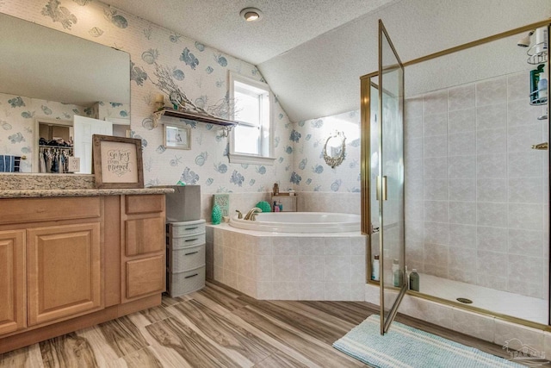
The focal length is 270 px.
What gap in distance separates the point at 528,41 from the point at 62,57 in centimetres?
326

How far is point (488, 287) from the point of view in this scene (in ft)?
7.30

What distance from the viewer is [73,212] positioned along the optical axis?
1.72 m

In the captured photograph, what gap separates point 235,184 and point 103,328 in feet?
6.29

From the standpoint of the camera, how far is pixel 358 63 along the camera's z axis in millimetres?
2783

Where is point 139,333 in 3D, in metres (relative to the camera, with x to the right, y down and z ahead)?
(-0.88, 0.96, 1.74)

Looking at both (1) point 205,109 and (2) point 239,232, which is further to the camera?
(1) point 205,109

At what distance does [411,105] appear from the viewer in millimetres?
2660

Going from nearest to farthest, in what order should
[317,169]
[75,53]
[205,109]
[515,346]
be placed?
[515,346]
[75,53]
[205,109]
[317,169]

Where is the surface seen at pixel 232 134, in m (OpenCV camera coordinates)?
(-0.52, -0.61, 3.29)

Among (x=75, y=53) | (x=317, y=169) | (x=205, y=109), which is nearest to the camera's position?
(x=75, y=53)

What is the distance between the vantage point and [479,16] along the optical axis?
1981mm

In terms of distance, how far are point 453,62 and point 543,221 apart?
141 centimetres

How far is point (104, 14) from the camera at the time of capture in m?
2.31

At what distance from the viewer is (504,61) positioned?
208 centimetres

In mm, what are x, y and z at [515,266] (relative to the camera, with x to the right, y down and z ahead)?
(1875, 646, 2111)

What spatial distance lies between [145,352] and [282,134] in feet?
9.91

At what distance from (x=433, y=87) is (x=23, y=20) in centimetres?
334

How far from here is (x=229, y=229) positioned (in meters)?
2.59

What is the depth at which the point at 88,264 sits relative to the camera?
1770 mm

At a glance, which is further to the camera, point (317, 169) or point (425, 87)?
point (317, 169)

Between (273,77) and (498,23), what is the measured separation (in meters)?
2.28

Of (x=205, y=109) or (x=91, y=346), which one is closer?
(x=91, y=346)
